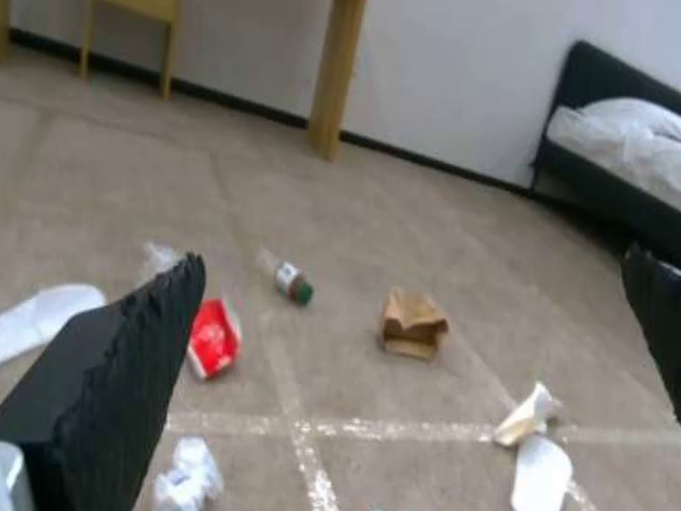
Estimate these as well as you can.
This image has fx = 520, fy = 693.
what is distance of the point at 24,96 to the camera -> 1.84 m
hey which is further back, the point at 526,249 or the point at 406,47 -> the point at 406,47
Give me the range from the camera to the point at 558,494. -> 0.95 m
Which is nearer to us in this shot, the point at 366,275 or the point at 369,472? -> the point at 369,472
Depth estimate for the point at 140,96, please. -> 2.32 m
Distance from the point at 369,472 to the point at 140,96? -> 1.90 m
